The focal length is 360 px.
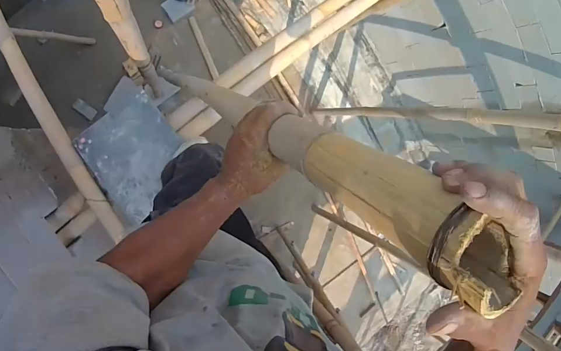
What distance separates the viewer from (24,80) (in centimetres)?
92.0

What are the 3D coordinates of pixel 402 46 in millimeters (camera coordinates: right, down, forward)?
(964, -968, 2551)

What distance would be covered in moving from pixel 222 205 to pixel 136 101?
0.817 metres

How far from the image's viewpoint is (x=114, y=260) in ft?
1.059

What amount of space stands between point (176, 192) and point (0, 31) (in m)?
0.916

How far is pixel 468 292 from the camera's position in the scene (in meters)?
0.165

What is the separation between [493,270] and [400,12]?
8.447 feet

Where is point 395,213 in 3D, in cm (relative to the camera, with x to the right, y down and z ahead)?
(7.6, 2.5, 22.9)

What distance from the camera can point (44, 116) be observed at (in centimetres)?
96.2

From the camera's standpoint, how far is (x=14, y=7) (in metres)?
1.919

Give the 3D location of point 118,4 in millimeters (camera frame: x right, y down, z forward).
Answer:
(-273, -301, 532)

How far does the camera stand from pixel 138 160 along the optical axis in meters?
1.092

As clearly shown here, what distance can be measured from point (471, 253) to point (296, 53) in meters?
1.175

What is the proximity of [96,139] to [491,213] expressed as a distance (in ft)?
3.653

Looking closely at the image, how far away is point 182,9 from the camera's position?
7.759ft

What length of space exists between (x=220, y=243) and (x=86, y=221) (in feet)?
2.627

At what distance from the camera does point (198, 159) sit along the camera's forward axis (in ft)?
2.163

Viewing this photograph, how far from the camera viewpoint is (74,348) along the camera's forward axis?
0.175 meters
